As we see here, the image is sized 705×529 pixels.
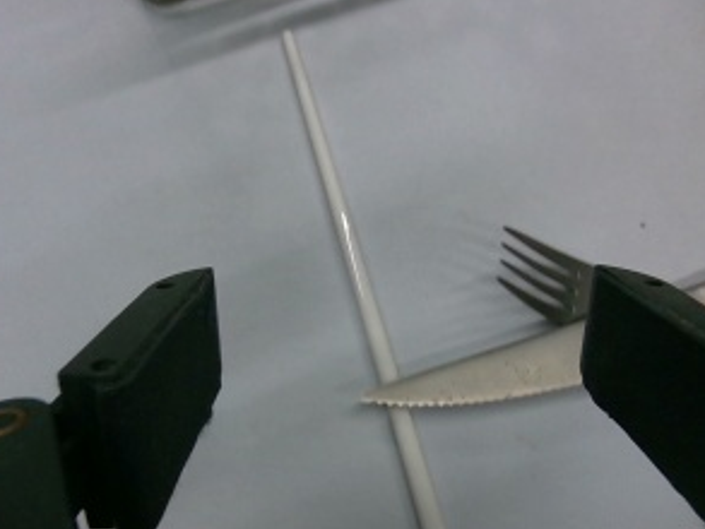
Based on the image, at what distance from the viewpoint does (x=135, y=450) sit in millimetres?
68

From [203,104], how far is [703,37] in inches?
7.53

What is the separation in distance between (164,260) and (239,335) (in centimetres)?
3.4

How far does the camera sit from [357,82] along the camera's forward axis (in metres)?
0.19

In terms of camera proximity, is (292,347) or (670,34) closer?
(292,347)

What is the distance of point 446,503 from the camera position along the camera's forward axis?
6.13 inches

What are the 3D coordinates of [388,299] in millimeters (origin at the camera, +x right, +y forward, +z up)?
(12, 169, -11)

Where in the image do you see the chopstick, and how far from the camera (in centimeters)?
(354, 263), 17.1 centimeters

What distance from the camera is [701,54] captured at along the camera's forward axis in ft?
0.64

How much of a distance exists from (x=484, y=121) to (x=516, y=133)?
0.039 feet

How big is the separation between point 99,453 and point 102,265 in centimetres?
11.5

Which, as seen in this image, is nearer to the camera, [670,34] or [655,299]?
[655,299]

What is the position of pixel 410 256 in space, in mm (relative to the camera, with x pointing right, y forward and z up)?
(19, 173, 3)

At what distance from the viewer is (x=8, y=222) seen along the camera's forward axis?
0.554ft

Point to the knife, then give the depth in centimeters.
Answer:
[489, 376], 15.8 centimeters

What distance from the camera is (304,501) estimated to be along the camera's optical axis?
154 millimetres

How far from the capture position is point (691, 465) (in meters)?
0.08

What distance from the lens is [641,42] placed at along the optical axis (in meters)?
0.20
